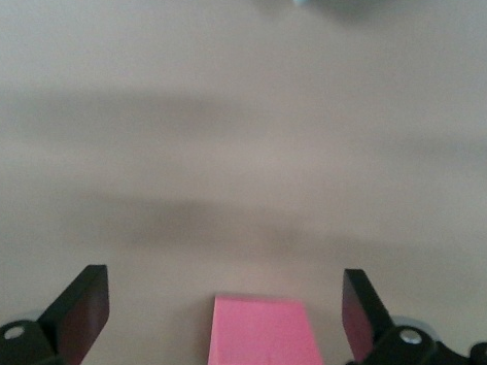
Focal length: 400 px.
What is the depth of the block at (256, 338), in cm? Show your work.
Real span ≈ 6.1 cm
Endpoints: (211, 338), (313, 338)
Span in pixels = 313 - 211 = 102 px
Depth = focal length * real span / span in pixels = 400 * 6.1 / 102 = 23.9 cm
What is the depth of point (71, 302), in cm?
12.2
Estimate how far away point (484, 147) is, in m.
0.234
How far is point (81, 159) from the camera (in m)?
0.250
